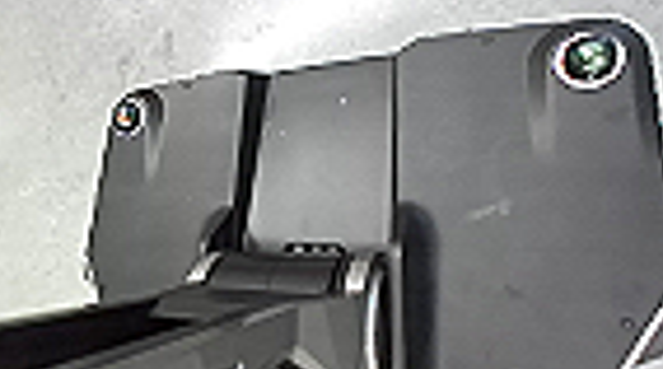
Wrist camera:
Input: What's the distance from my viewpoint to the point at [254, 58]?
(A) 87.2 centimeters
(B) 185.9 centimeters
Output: (A)
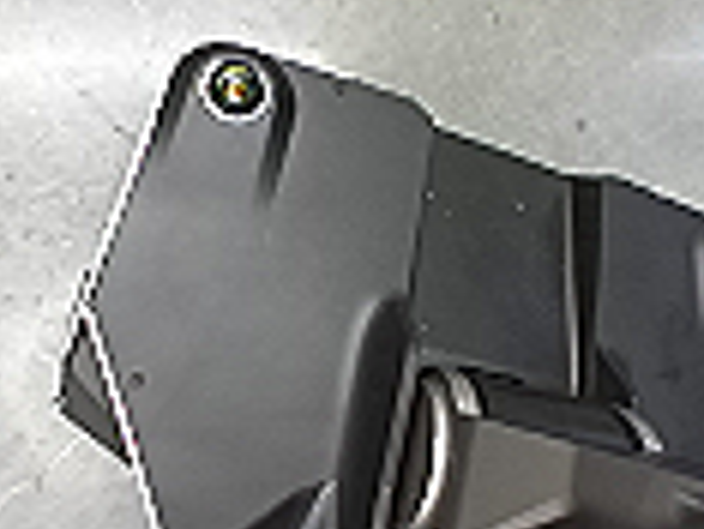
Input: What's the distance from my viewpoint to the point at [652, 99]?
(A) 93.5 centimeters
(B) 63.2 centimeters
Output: (A)
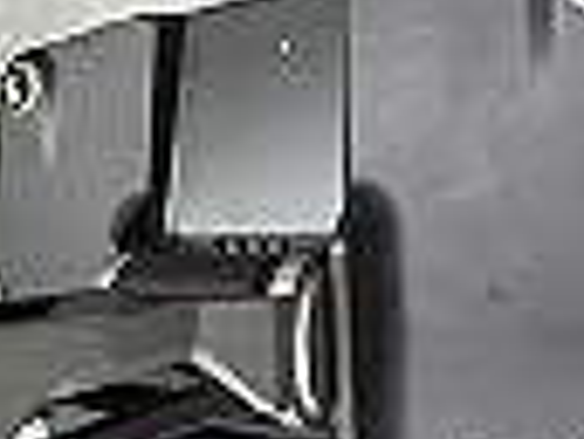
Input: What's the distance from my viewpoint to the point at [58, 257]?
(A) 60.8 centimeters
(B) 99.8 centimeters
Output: (A)
